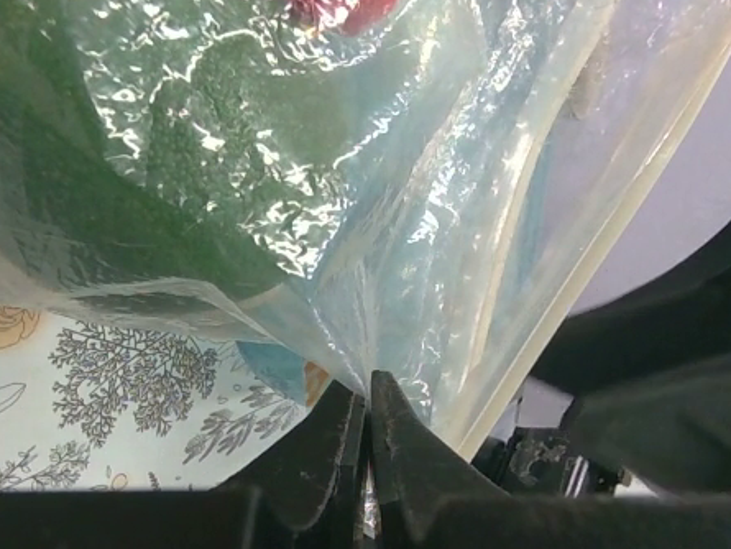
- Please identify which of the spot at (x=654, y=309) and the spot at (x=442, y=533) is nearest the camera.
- the spot at (x=442, y=533)
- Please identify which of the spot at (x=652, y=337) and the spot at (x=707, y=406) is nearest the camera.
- the spot at (x=707, y=406)
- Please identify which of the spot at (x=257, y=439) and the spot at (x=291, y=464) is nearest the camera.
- the spot at (x=291, y=464)
